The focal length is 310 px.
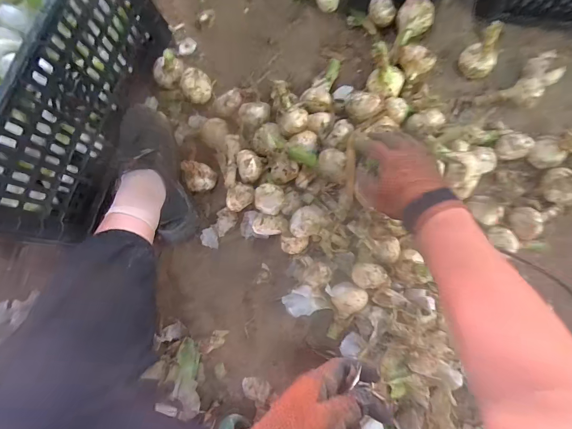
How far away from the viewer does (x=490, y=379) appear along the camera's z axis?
0.24 metres

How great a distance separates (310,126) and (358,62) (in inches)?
6.60

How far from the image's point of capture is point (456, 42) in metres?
0.59

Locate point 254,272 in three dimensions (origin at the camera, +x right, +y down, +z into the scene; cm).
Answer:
(-5.5, 10.4, 56.2)

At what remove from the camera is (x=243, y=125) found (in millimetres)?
539

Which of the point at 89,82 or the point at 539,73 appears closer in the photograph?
the point at 89,82

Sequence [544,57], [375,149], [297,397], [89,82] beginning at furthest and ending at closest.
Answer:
[544,57] > [89,82] > [375,149] > [297,397]

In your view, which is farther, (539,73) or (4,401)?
(539,73)

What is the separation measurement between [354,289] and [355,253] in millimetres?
60

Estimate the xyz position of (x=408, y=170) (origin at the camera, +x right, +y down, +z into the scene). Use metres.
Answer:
(0.139, -0.049, 0.356)

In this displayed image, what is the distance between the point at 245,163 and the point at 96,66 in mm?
265

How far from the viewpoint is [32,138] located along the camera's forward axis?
0.42m

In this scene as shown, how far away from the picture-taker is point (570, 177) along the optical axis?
19.18 inches

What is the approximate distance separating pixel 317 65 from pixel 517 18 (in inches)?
14.32

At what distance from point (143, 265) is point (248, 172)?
0.21 m

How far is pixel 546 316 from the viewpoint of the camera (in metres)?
0.25

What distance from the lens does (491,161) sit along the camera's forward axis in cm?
50.4

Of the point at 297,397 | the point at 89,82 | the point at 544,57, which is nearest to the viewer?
the point at 297,397

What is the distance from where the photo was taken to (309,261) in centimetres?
53.5

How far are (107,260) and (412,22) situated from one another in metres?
0.60

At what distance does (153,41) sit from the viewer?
0.57 meters

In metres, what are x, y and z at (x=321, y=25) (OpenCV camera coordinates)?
(0.070, -0.374, 0.624)

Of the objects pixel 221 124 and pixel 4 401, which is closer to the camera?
pixel 4 401
